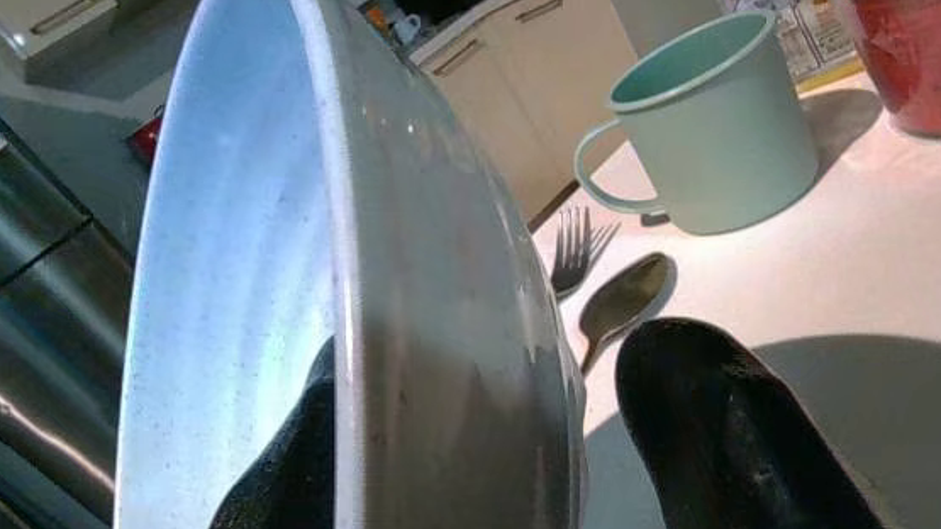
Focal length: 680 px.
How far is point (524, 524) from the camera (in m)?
0.073
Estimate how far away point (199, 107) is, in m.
0.146
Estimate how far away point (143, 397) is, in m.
0.191
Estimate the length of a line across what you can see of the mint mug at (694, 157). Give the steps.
Physical size ≈ 10.4 cm
Opposite edges: (659, 47), (719, 233)
Apparent size = √((719 - 659)² + (233 - 47)²) = 195 px
